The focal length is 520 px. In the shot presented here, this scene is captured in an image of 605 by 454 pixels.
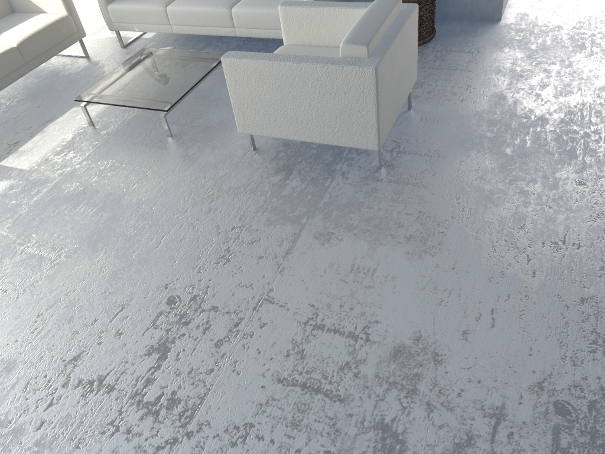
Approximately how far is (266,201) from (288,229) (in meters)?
0.25

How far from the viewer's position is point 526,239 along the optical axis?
2.23 m

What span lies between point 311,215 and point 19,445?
4.87 ft

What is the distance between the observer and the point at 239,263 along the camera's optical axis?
234cm

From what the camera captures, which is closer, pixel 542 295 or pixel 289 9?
pixel 542 295

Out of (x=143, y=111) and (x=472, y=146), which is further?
(x=143, y=111)

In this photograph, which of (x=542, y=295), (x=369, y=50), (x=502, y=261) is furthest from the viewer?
(x=369, y=50)

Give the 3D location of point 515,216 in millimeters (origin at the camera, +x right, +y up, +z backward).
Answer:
(951, 46, -2339)

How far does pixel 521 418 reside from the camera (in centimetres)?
167

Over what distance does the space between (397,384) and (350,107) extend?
129 centimetres

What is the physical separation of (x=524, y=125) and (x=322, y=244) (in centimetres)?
136

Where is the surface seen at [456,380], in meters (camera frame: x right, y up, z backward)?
(0.53, -0.53, -1.79)

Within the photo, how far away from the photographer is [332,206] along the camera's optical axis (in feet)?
8.38

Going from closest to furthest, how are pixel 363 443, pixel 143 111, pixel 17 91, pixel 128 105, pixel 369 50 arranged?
1. pixel 363 443
2. pixel 369 50
3. pixel 128 105
4. pixel 143 111
5. pixel 17 91

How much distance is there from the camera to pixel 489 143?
2.76 metres

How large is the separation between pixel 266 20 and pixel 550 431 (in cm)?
308

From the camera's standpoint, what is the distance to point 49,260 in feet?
8.28

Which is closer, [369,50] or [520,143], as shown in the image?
[369,50]

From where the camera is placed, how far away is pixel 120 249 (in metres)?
2.51

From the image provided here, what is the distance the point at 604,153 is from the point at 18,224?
9.90 ft

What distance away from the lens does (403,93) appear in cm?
279

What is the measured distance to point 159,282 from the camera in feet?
7.61

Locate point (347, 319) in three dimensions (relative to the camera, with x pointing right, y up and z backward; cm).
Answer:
(17, -36, -204)
